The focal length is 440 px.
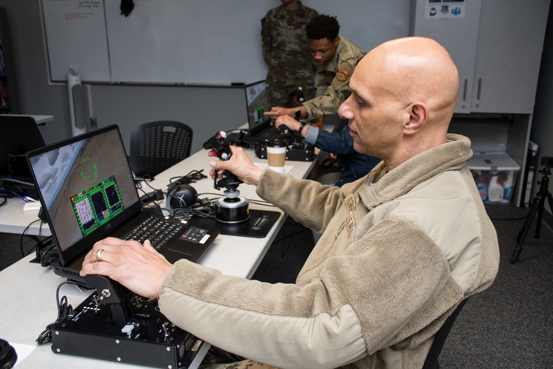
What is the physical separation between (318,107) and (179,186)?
5.19 feet

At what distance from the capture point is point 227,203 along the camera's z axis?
4.96 ft

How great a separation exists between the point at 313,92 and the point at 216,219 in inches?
121

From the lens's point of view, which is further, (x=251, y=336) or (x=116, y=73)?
(x=116, y=73)

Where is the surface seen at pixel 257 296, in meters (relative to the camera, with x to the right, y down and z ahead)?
(-0.04, 0.22, 0.84)

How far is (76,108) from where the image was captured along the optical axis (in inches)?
195

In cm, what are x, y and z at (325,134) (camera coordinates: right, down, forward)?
(28, -28, 246)

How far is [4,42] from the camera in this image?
4852 millimetres

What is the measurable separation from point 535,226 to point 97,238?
321 cm

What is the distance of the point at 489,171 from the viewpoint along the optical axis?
12.4 ft

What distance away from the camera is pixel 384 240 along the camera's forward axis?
80 cm

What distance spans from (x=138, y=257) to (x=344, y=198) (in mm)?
675

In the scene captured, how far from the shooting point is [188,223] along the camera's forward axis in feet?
4.87

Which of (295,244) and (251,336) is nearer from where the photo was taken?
(251,336)

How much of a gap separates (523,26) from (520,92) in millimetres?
503

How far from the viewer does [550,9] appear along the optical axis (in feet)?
11.6

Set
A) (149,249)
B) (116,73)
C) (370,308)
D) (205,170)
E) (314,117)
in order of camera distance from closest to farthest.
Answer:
1. (370,308)
2. (149,249)
3. (205,170)
4. (314,117)
5. (116,73)

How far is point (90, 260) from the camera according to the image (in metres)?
0.95

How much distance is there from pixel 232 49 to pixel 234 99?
514 mm

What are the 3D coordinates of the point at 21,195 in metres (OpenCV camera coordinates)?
(-1.07, 0.04, 1.82)

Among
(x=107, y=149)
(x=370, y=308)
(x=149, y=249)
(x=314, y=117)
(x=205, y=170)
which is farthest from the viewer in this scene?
(x=314, y=117)

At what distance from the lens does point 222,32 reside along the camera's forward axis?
4488 mm
